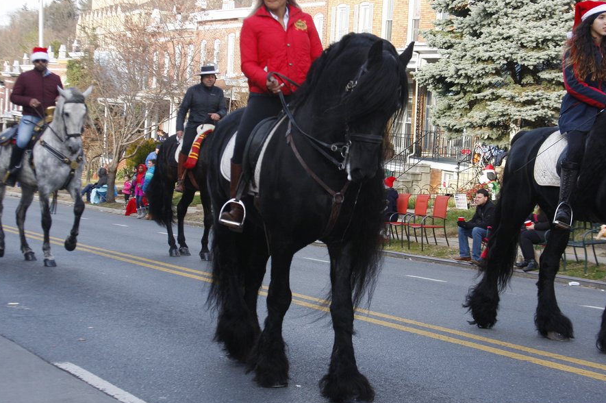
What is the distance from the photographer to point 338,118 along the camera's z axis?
18.9 feet

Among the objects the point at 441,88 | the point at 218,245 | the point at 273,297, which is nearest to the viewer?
the point at 273,297

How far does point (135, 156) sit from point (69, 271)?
23.9 metres

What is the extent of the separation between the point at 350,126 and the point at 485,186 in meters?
17.9

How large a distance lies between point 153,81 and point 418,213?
64.3 ft

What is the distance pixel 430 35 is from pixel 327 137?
2225cm

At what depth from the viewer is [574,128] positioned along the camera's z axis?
8.10m

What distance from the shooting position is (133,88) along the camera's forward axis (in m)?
34.4

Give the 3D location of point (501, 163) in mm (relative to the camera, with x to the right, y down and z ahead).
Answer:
(5977, -1144, 25212)

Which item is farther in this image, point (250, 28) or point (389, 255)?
point (389, 255)

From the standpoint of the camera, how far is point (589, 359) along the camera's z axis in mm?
7152

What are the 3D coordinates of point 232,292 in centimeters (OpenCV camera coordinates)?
(-59, 77, 703)

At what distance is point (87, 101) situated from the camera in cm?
3938

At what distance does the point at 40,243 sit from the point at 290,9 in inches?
407

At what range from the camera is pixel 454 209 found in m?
24.9

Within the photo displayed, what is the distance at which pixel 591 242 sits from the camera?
15.1m

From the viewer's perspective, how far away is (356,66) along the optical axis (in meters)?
5.67

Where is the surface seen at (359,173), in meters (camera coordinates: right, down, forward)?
(0.36, -0.18, 5.42)

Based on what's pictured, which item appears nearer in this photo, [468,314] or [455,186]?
[468,314]

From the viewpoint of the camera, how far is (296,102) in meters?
6.22

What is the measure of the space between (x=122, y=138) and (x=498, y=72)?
16473 millimetres

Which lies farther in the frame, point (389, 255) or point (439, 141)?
point (439, 141)

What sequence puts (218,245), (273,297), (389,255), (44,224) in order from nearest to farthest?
(273,297) < (218,245) < (44,224) < (389,255)
